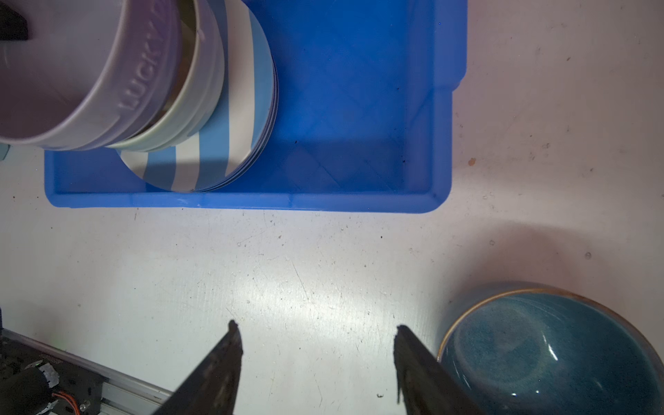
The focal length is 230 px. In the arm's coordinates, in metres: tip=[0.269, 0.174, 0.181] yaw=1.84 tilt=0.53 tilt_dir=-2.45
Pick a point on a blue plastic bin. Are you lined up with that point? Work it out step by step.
Blue plastic bin: pixel (359, 108)
Spot straight below the gripper: (351, 256)
Gap right in the image ≈ 0.011 m
Gap up in the image ≈ 0.152 m
Image right, in the arm's axes = (cos(yaw), sin(yaw)) = (cos(1.84), sin(1.84)) = (-0.266, 0.964)
Image up, in the arm's axes = (-sin(yaw), cos(yaw)) = (-0.964, -0.266)
Move = gap right * image right + gap up * image up = 0.011 * (-0.266, 0.964) + 0.152 * (-0.964, -0.266) = (-0.149, -0.030) m
Goal = tip + move = (0.269, 0.174) + (-0.149, -0.030) = (0.120, 0.144) m
Distance to move = sqrt((-0.149)^2 + (-0.030)^2) = 0.152 m
Lined up (within 0.02 m)? 0.152 >= 0.02, so no
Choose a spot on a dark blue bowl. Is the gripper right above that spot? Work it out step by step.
Dark blue bowl: pixel (553, 356)
Spot straight below the gripper: (351, 256)
Gap right in the image ≈ 0.184 m
Gap up in the image ≈ -0.077 m
Image right, in the arm's axes = (cos(yaw), sin(yaw)) = (cos(1.84), sin(1.84)) = (-0.266, 0.964)
Image up, in the arm's axes = (-sin(yaw), cos(yaw)) = (-0.964, -0.266)
Move = gap right * image right + gap up * image up = 0.184 * (-0.266, 0.964) + (-0.077) * (-0.964, -0.266) = (0.025, 0.198) m
Goal = tip + move = (0.269, 0.174) + (0.025, 0.198) = (0.294, 0.372) m
Distance to move = sqrt(0.025^2 + 0.198^2) = 0.200 m
Lined up (within 0.02 m)? 0.200 >= 0.02, so no
